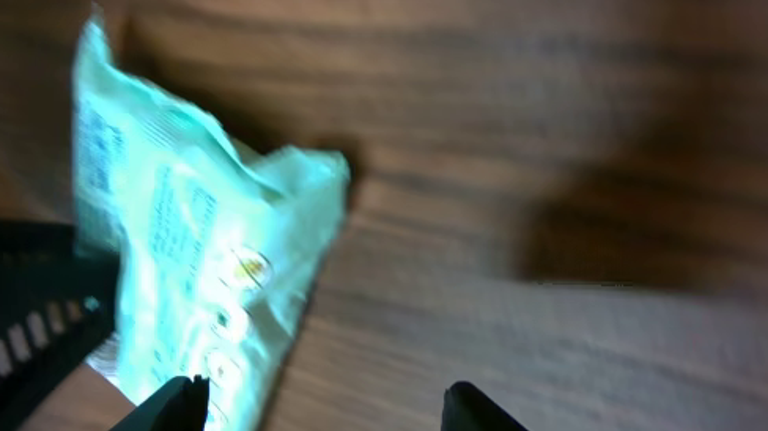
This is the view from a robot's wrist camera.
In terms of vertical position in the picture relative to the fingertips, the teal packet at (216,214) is further up.
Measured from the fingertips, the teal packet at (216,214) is 5 cm away.
